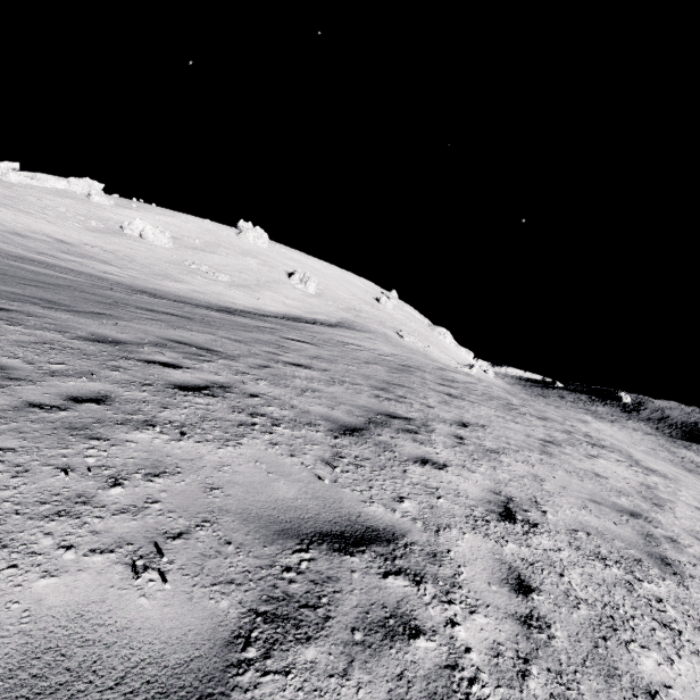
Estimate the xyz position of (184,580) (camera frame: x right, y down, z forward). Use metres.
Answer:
(-0.85, 1.18, 1.86)

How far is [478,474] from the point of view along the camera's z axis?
16.8 ft

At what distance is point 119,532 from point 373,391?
675 centimetres

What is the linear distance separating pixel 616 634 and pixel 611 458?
38.9ft

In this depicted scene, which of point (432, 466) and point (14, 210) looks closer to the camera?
point (432, 466)

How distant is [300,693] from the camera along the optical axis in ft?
4.92

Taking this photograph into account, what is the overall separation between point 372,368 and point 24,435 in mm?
10385

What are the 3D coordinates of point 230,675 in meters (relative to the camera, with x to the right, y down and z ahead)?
(-0.49, 1.33, 1.48)

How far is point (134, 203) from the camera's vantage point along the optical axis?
72.0 meters

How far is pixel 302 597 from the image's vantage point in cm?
199

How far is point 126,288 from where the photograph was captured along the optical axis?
21324 mm

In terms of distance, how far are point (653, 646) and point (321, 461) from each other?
9.67ft

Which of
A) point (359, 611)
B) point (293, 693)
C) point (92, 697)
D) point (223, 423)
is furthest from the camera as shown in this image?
point (223, 423)

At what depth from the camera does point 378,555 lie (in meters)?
2.56

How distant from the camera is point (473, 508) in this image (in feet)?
12.8

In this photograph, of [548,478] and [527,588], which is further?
[548,478]

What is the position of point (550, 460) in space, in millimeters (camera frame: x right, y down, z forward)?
(4297, 2380, 7800)

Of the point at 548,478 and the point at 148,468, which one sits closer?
the point at 148,468

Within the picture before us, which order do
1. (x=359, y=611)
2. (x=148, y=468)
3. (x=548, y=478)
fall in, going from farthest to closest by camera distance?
1. (x=548, y=478)
2. (x=148, y=468)
3. (x=359, y=611)

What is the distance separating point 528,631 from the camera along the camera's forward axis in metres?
2.34

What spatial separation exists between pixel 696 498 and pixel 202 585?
1520 centimetres

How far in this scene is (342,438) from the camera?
469 cm

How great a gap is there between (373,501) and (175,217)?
82718 millimetres
